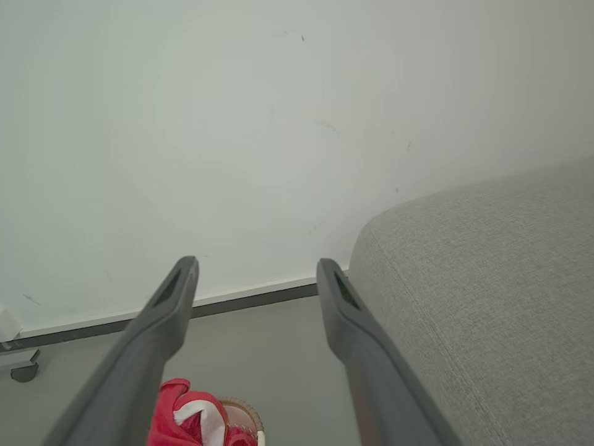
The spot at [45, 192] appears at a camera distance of 25.2 in.
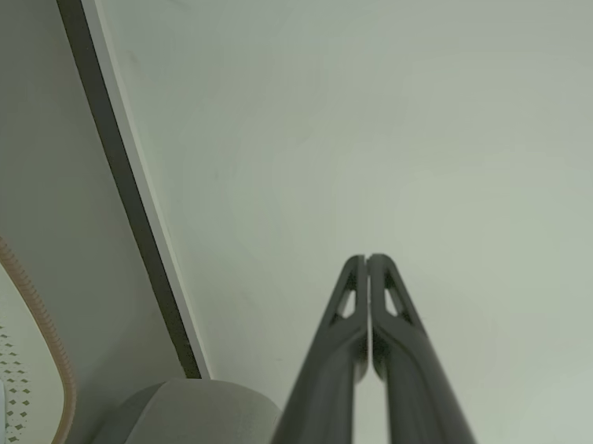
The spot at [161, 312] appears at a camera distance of 36.6 in.
